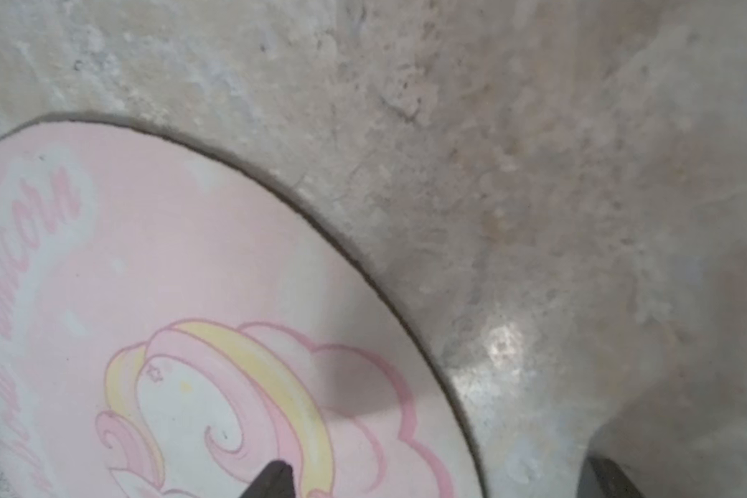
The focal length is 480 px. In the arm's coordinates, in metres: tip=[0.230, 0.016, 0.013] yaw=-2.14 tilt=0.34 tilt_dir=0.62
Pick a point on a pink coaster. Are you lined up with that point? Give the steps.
Pink coaster: at (176, 343)
Where the gripper would land: (447, 458)
Error right in the image ≈ -0.069 m
Error up in the image ≈ 0.011 m
Image right, in the arm's axes = (cos(yaw), sin(yaw)) = (cos(-2.14), sin(-2.14)) = (-0.539, -0.842)
Image up, in the arm's axes = (-sin(yaw), cos(yaw)) = (0.842, -0.539)
Move = error right × image right + error up × image up = -0.069 × (-0.539, -0.842) + 0.011 × (0.842, -0.539) = (0.046, 0.052) m
Target = tip + move = (0.230, 0.016) + (0.046, 0.052) = (0.276, 0.068) m
Distance to move = √(0.046² + 0.052²) = 0.069 m
Lined up (within 0.02 m)? 0.069 ≥ 0.02, so no
